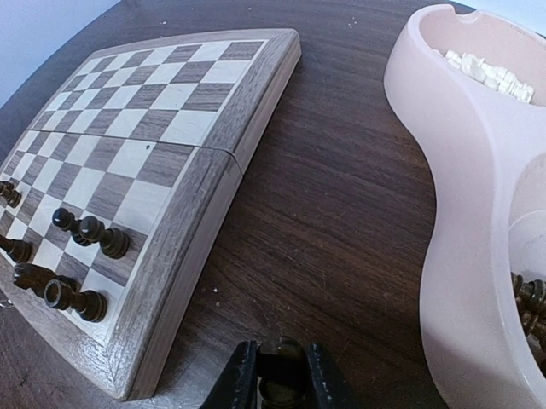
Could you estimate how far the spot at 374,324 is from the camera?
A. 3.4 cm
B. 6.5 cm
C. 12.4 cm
C.
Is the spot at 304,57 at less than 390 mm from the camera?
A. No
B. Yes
B.
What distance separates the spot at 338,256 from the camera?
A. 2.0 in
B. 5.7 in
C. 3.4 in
B.
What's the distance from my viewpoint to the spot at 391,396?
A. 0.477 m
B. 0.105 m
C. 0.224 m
B.
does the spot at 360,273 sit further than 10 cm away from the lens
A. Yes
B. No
A.
